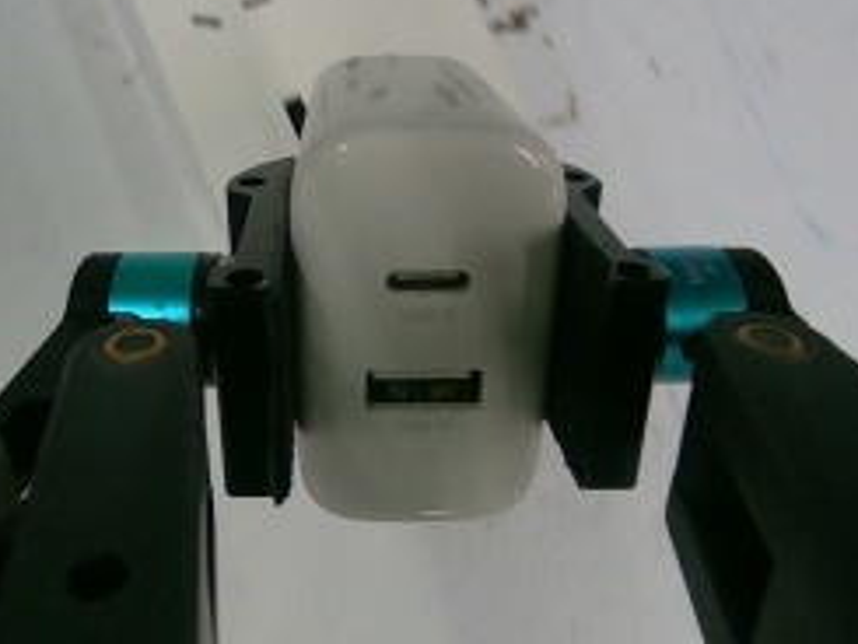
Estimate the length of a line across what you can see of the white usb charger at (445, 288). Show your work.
Real size: about 3.1 cm
Opposite edges: (299, 288), (555, 288)
Size in the image = 555 - 299 = 256 px
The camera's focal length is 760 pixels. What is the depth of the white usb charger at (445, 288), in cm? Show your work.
Distance = focal length * real size / size in the image = 760 * 3.1 / 256 = 9.2 cm
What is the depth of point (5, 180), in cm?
22.2
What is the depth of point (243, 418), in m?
0.09
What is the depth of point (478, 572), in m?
0.23
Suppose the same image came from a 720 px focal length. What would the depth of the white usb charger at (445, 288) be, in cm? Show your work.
Distance = focal length * real size / size in the image = 720 * 3.1 / 256 = 8.7 cm
